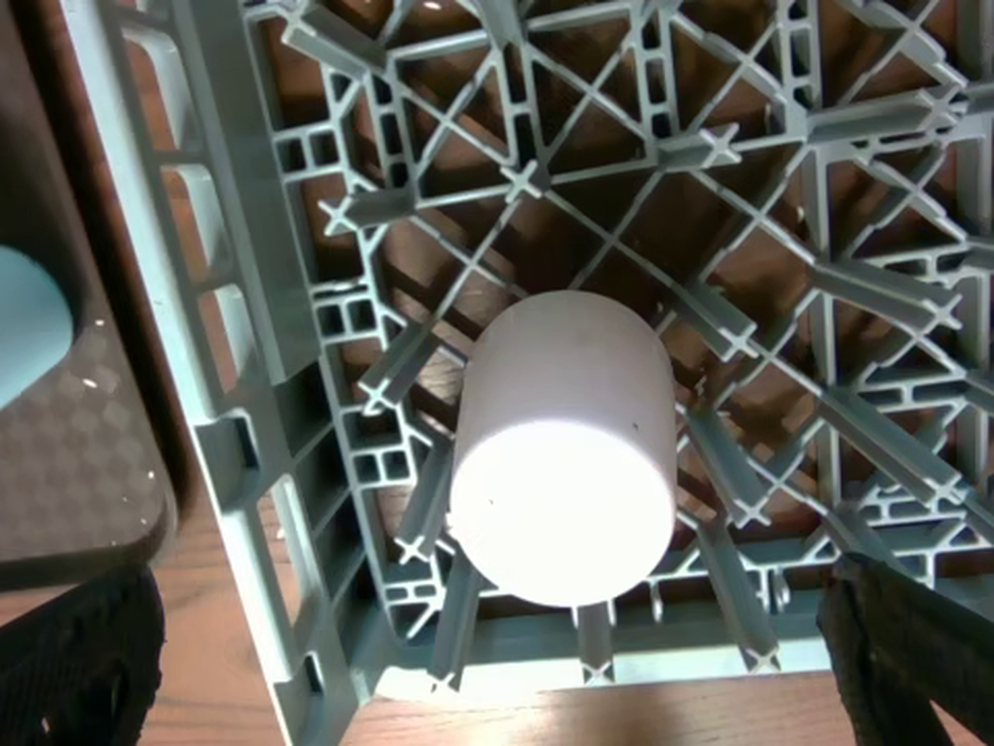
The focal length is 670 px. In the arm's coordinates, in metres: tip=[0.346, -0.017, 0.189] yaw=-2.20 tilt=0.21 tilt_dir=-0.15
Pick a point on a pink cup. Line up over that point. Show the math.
Pink cup: at (562, 448)
Spot straight below the gripper: (508, 442)
Offset right in the image ≈ 0.014 m
Offset up in the image ≈ -0.001 m
Image right, in the arm's axes = (cos(yaw), sin(yaw)) = (cos(-2.20), sin(-2.20)) = (-0.589, -0.808)
Image up, in the arm's axes = (-sin(yaw), cos(yaw)) = (0.808, -0.589)
Move = offset right * image right + offset up * image up = 0.014 * (-0.589, -0.808) + (-0.001) * (0.808, -0.589) = (-0.009, -0.011) m
Goal = tip + move = (0.346, -0.017) + (-0.009, -0.011) = (0.337, -0.028) m
Distance to move = sqrt((-0.009)^2 + (-0.011)^2) = 0.014 m
Already lined up (within 0.02 m)? 0.014 < 0.02, so yes
